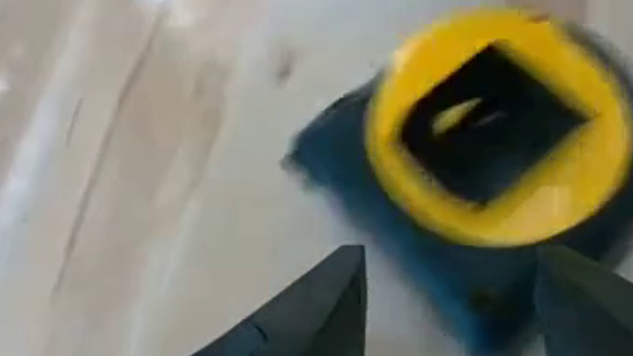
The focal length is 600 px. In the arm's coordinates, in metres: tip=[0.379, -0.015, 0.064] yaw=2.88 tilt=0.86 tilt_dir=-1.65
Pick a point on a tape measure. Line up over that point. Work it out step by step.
Tape measure: pixel (504, 155)
Where the gripper would land: (475, 305)
Offset right in the image ~ 0.009 m
Offset up in the image ~ 0.032 m
Image right, in the arm's axes = (cos(yaw), sin(yaw)) = (cos(2.88), sin(2.88)) = (-0.966, 0.259)
Image up, in the arm's axes = (-sin(yaw), cos(yaw)) = (-0.259, -0.966)
Move = offset right * image right + offset up * image up = 0.009 * (-0.966, 0.259) + 0.032 * (-0.259, -0.966) = (-0.017, -0.029) m
Target = tip + move = (0.379, -0.015) + (-0.017, -0.029) = (0.362, -0.044) m
Distance to move = sqrt((-0.017)**2 + (-0.029)**2) = 0.034 m
Already lined up (within 0.02 m)? 0.034 >= 0.02, so no
